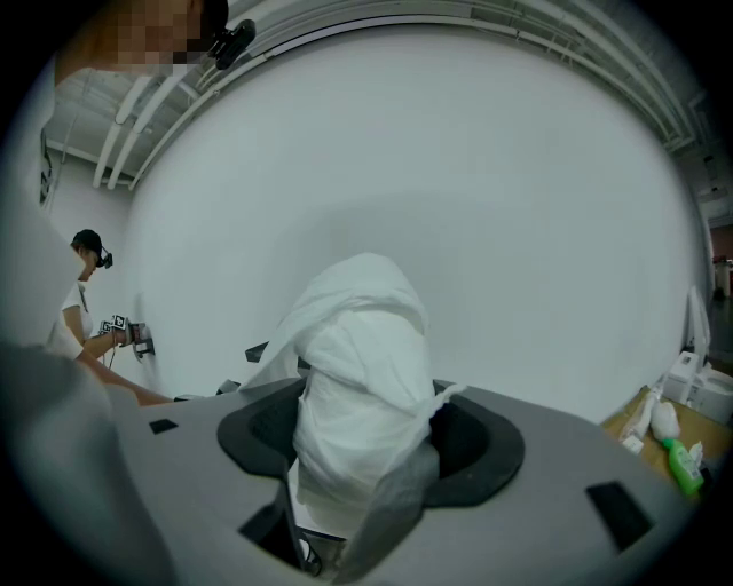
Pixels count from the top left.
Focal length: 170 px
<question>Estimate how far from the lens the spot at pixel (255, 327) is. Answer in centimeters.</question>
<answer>~40.3 centimeters.</answer>
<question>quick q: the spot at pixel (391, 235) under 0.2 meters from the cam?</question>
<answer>No.</answer>
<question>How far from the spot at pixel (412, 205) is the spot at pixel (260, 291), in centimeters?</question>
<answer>~42.0 centimeters.</answer>
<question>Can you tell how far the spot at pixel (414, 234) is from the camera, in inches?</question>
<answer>~13.6 inches.</answer>
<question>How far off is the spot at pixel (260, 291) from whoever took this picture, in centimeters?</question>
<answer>~40.3 centimeters.</answer>
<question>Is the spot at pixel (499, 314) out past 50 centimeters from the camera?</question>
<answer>No.</answer>
